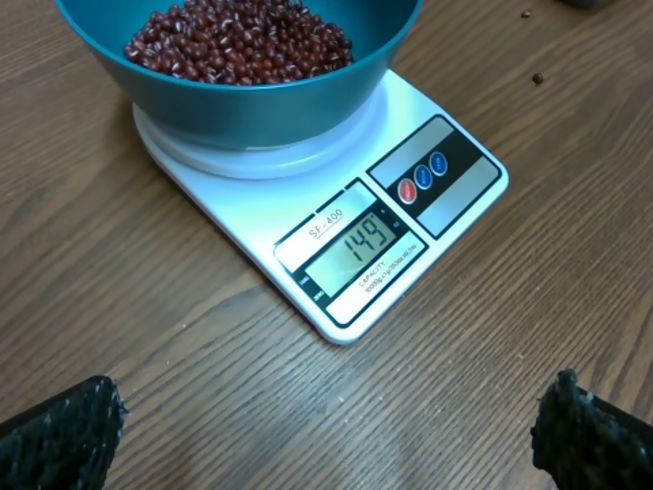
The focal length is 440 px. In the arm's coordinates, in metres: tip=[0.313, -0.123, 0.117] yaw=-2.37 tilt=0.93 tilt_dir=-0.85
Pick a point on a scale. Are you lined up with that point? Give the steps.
Scale: pixel (350, 259)
Going straight down, the gripper lands at: (316, 440)
Error right in the picture ~ 0.015 m
Error up in the picture ~ 0.086 m
Picture right, in the arm's axes = (cos(yaw), sin(yaw)) = (cos(-2.37), sin(-2.37)) = (-0.717, -0.697)
Picture up, in the arm's axes = (-sin(yaw), cos(yaw)) = (0.697, -0.717)
Move = error right * picture right + error up * picture up = 0.015 * (-0.717, -0.697) + 0.086 * (0.697, -0.717) = (0.049, -0.072) m
Goal = tip + move = (0.313, -0.123) + (0.049, -0.072) = (0.362, -0.195) m
Length of the move = sqrt(0.049**2 + (-0.072)**2) = 0.087 m
Lined up (within 0.02 m)? 0.087 >= 0.02, so no
